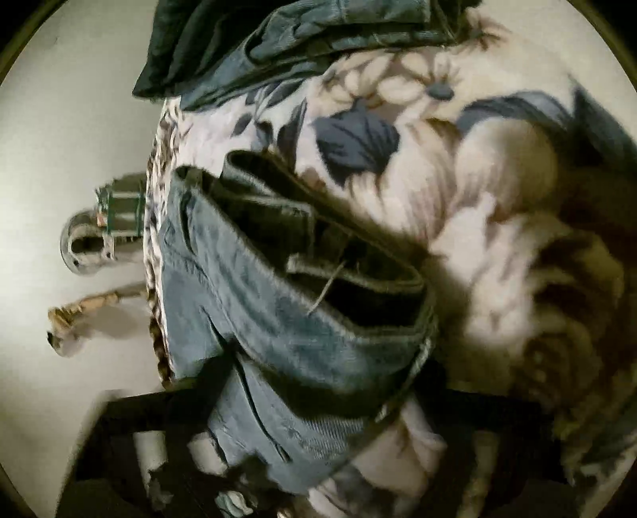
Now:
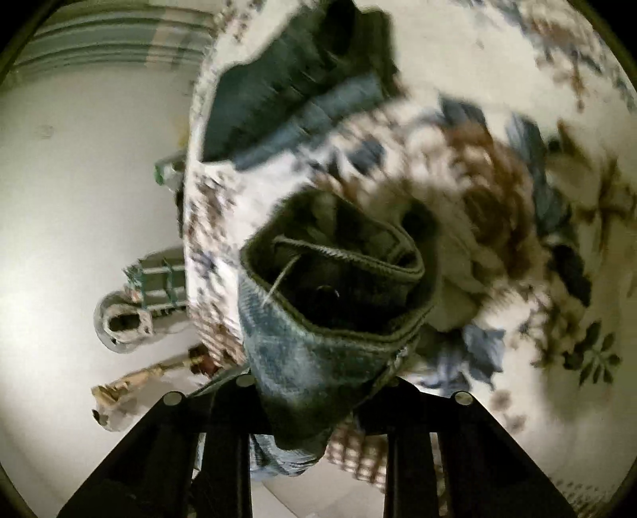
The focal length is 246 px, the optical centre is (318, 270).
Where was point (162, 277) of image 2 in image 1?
[133, 202]
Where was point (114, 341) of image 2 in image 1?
[76, 263]
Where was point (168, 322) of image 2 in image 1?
[132, 249]
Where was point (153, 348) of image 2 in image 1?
[113, 274]
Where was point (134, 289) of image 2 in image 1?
[101, 212]
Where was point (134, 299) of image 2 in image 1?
[99, 223]
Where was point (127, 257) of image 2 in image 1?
[104, 175]
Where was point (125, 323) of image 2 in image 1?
[87, 246]
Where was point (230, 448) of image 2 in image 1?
on the gripper
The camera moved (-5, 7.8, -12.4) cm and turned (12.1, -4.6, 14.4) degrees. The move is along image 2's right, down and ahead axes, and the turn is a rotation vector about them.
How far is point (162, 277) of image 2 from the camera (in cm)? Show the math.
Same point in image 1: (133, 202)
Lens distortion: too large to triangulate
Depth by eye ≈ 136.2 cm
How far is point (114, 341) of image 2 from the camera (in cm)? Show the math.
Same point in image 1: (76, 263)
Lens distortion: too large to triangulate
Depth by eye ≈ 123.8 cm
